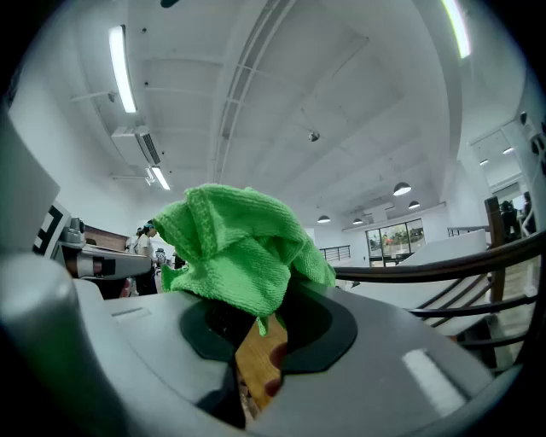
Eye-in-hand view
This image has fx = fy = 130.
- sensor-to-point [207, 176] distance: 3.6 m
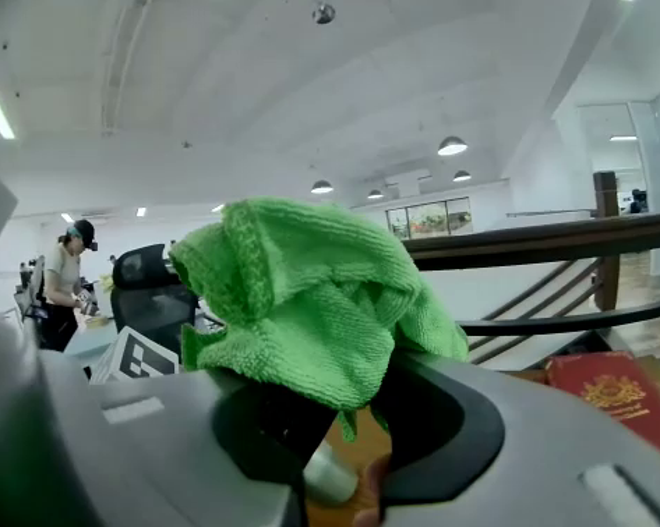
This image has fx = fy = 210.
- sensor-to-point [293, 56] distance: 2.0 m
